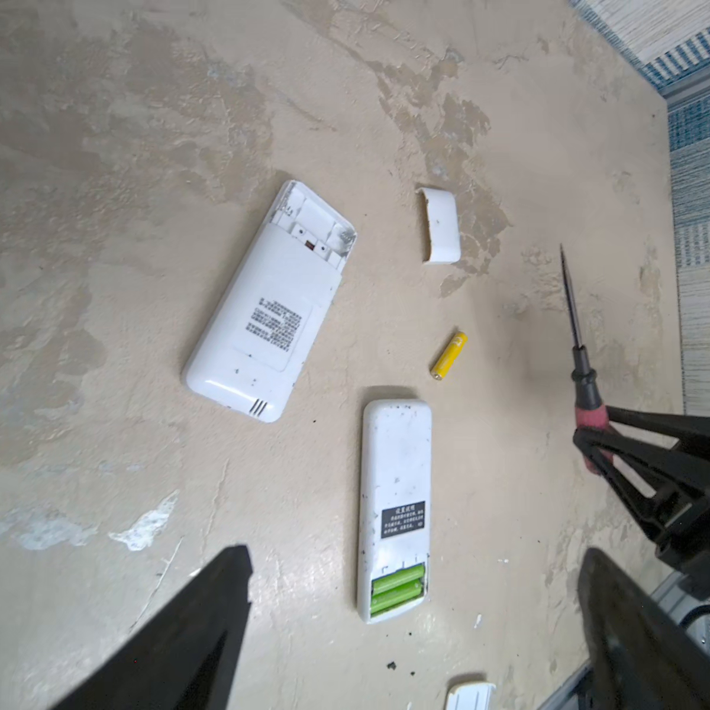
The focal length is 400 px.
Input: In a selfie-style mirrored version of this photo, is the red-handled screwdriver seen at (590, 405) on the right side?
Output: no
Input: In this frame rotated by 180 degrees, is the red-handled screwdriver seen at (590, 405) to the left or right of the yellow battery seen at (456, 344)?
Output: left
